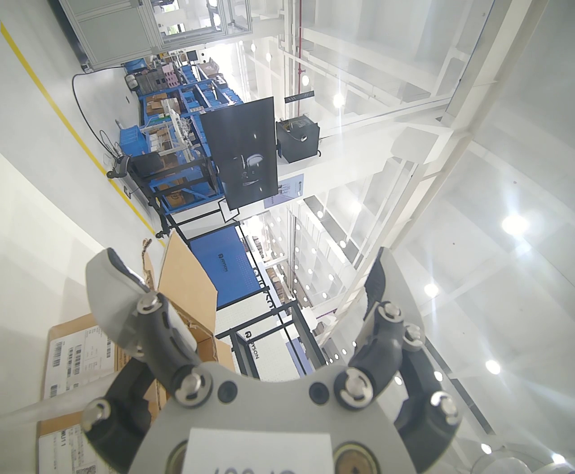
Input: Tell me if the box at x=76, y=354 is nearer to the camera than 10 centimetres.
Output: no
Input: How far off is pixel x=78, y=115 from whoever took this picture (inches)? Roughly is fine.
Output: 70 inches
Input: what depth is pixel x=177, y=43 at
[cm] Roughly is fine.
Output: 247 centimetres
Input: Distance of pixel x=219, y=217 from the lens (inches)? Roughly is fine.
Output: 142 inches
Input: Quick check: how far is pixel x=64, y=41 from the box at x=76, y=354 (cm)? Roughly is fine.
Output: 310 centimetres
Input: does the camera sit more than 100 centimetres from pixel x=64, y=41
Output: yes
